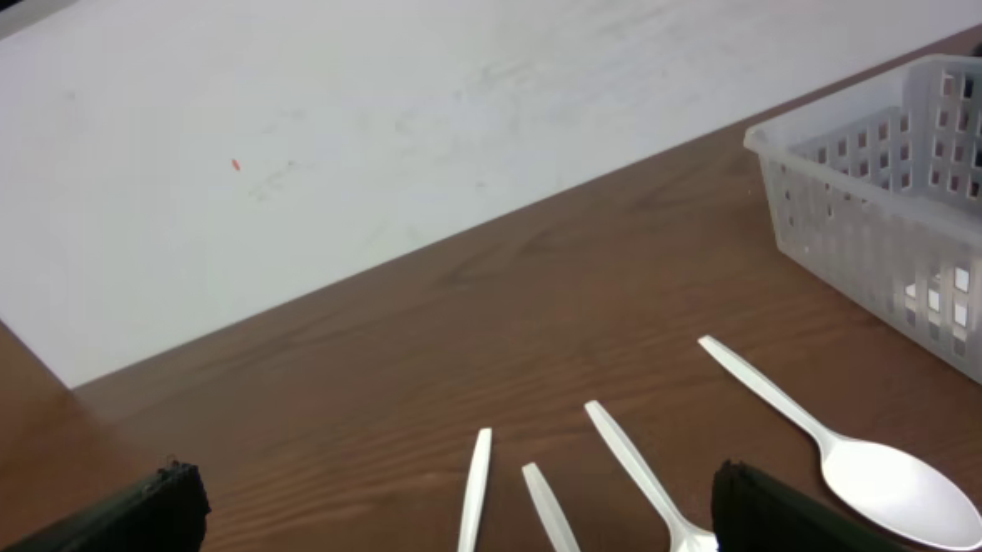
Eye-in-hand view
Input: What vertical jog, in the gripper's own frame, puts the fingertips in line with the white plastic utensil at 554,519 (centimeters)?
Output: 14.8 down
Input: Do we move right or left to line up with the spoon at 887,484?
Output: right
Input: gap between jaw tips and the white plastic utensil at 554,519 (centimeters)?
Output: 20.2
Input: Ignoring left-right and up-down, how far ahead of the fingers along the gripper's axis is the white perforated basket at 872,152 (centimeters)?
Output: 28.9
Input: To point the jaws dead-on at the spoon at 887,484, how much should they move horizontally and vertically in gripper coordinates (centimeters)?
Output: 18.0 to the right, 9.3 down
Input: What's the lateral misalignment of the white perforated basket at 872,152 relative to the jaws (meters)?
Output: 0.276 to the right
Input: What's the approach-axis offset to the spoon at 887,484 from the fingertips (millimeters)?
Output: 95
